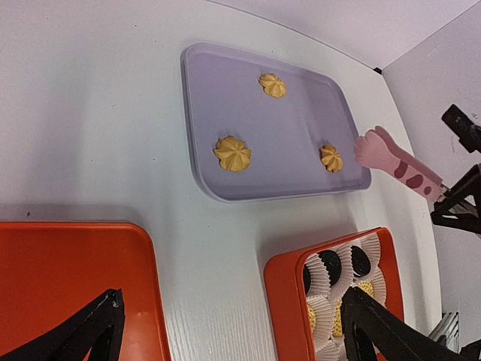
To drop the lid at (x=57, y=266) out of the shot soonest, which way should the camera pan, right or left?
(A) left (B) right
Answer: B
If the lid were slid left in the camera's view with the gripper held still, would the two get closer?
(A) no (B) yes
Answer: A
